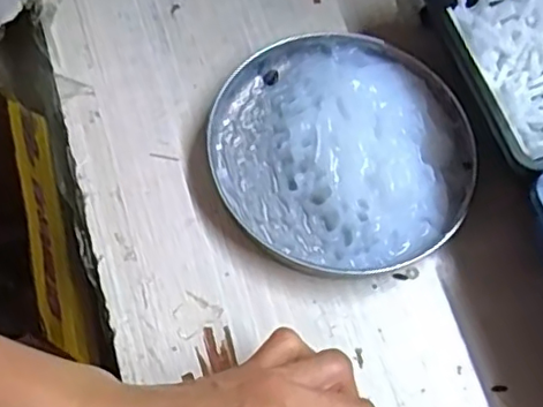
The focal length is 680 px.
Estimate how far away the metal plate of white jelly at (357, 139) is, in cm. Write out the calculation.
Opposite edges: (207, 154), (477, 154)
True size ≈ 14.8 cm
Apparent size = 477 - 207 = 270 px
Distance = focal length × true size / apparent size = 680 × 14.8 / 270 = 37.3 cm
